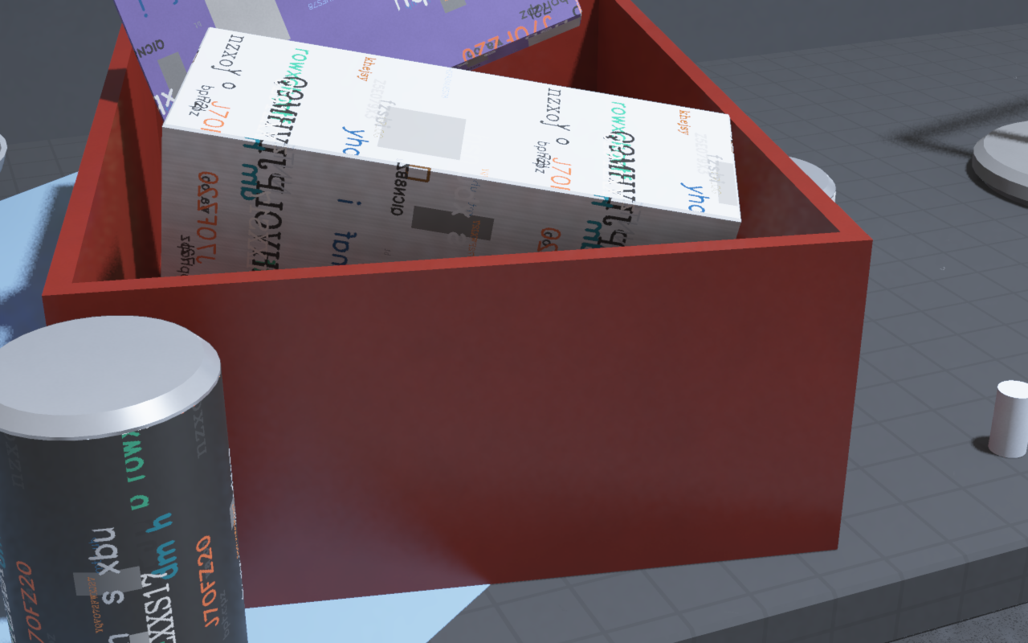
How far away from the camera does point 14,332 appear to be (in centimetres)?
68.6

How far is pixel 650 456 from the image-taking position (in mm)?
496

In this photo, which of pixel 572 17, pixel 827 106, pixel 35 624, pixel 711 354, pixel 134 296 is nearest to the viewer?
pixel 35 624

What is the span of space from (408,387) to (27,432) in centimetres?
13.6

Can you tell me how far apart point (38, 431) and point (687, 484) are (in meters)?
0.227

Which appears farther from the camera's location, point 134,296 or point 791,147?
point 791,147

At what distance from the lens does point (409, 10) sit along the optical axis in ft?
1.937

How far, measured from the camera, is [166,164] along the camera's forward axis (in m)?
0.481

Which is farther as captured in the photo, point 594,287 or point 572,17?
point 572,17

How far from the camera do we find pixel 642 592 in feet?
1.651

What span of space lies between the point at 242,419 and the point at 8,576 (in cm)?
9.4

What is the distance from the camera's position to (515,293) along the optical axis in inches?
18.15

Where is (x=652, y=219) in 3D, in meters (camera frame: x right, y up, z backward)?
(0.046, 0.034, -0.484)

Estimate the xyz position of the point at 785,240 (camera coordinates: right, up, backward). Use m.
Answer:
(0.088, 0.026, -0.473)

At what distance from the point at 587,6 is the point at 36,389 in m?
0.498

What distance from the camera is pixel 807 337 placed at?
1.594ft

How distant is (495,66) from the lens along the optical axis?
2.670 ft
